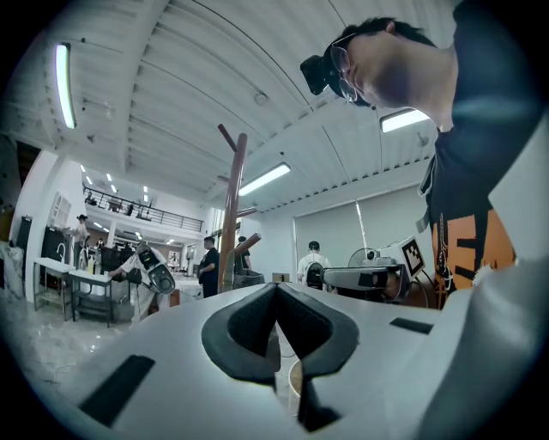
Operator: depth of the rack near <232, 215>
(Unit: centimetres)
Robot: 33 cm
Operator: What is the depth value of point <185, 157>? (Unit: centimetres)
Robot: 191 cm
Operator: Judging from the image, how far is the rack near <232, 215> from point <349, 255>? (Unit: centimetres)
Robot: 321 cm
Operator: Identify the one closer to the camera: point <349, 255> or point <179, 160>.
Robot: point <179, 160>
Operator: Next: point <334, 194> or point <281, 121>, which is closer to the camera?
Robot: point <281, 121>
Operator: Determine whether point <381, 262> or point <292, 245> is closer to the camera.
Robot: point <381, 262>
Operator: Distance between point <292, 245> and point <185, 157> please
(Unit: centimetres)
Robot: 333 cm
